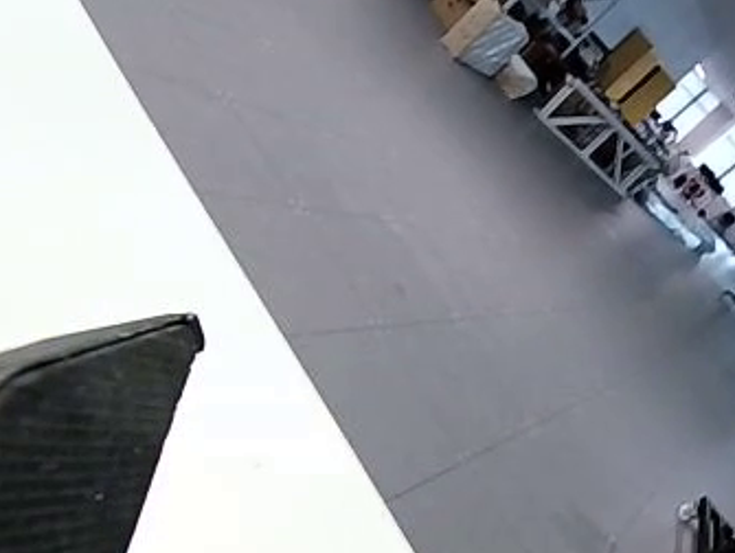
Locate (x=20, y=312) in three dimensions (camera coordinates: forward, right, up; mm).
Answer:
(398, -177, -20)

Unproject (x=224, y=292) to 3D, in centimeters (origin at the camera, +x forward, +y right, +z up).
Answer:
(50.8, -9.8, -1.2)

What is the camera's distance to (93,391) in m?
0.08

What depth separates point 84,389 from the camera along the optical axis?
8.2 centimetres

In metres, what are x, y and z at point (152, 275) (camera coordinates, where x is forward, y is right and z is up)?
(0.474, -0.136, 0.000)

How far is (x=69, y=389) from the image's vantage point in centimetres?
7.9

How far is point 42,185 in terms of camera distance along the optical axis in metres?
0.47

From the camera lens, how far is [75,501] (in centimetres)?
8.2

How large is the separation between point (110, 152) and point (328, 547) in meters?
0.32

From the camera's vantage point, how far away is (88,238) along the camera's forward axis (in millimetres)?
462

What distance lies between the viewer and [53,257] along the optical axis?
1.430 ft

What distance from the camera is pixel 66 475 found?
3.17 inches

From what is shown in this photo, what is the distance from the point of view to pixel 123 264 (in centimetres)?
46.7

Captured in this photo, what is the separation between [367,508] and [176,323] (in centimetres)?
38.0
